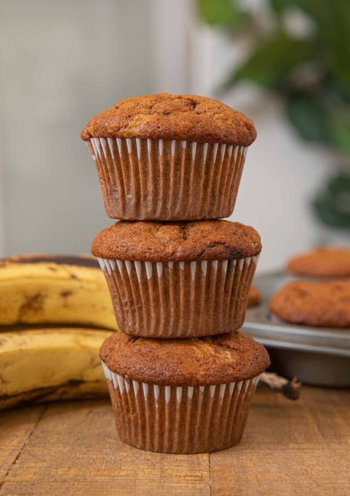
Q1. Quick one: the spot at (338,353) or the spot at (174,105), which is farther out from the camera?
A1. The spot at (338,353)

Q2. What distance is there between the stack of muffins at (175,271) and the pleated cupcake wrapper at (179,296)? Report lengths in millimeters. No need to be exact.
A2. About 12 mm

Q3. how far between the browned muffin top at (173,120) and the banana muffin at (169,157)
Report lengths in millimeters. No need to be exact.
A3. About 16 mm

